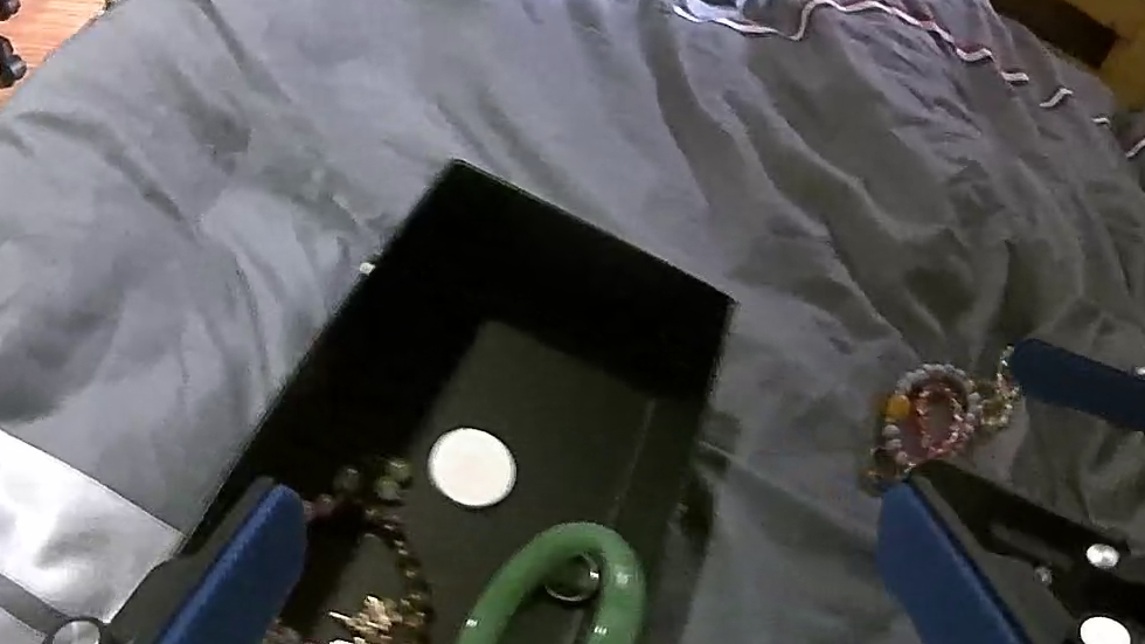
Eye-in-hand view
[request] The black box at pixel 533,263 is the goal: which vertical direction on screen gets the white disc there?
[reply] up
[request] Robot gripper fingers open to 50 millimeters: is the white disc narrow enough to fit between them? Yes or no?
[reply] yes
